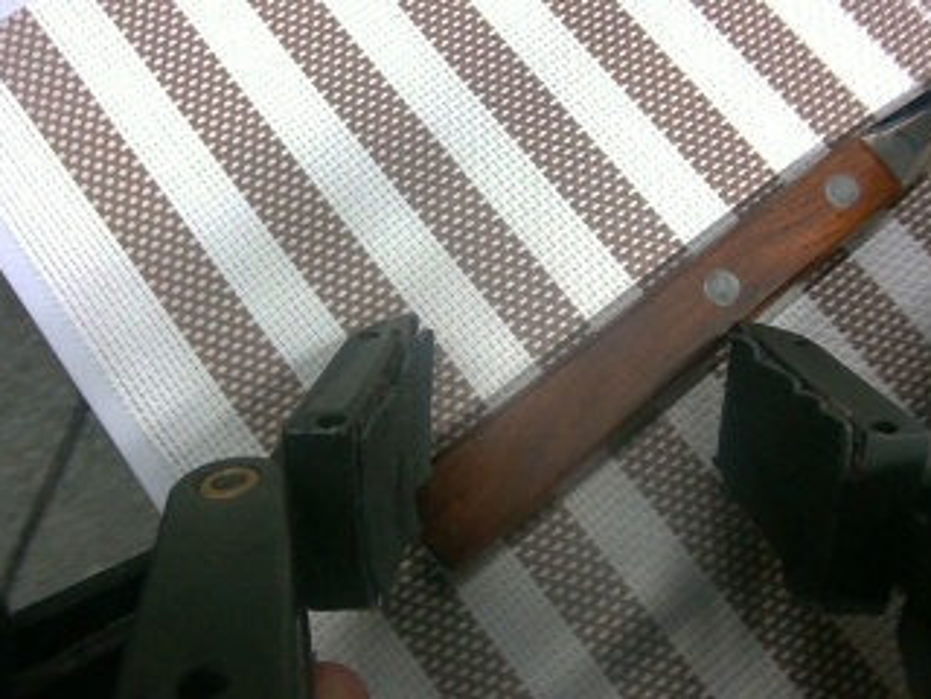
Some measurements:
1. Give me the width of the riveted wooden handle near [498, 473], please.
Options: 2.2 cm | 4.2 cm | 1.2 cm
1.2 cm
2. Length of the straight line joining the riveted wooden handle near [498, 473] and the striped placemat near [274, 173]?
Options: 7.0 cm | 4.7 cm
7.0 cm
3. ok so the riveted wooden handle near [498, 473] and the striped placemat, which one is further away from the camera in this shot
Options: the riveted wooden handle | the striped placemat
the striped placemat
